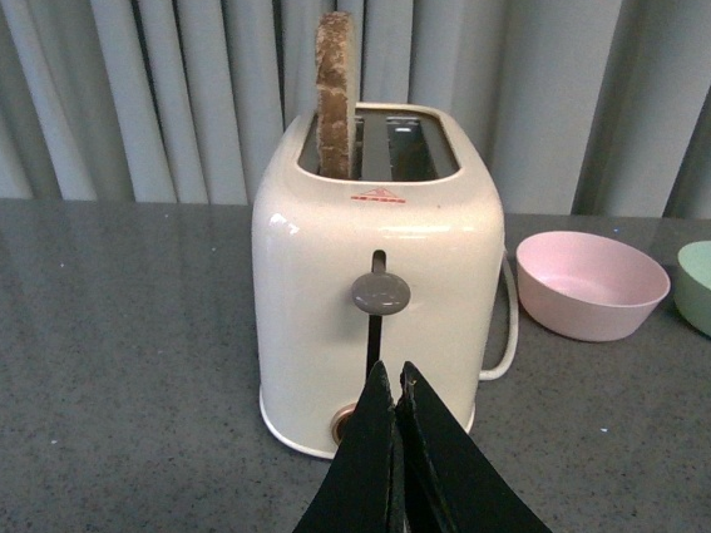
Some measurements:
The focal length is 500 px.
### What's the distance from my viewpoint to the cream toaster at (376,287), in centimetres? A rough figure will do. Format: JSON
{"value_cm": 19}

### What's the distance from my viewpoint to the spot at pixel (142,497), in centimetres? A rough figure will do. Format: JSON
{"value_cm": 26}

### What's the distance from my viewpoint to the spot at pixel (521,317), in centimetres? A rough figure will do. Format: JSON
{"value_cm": 42}

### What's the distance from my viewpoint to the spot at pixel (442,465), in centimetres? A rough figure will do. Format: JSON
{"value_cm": 7}

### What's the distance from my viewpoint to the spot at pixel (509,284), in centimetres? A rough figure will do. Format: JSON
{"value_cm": 44}

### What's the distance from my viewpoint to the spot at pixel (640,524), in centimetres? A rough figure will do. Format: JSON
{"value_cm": 27}

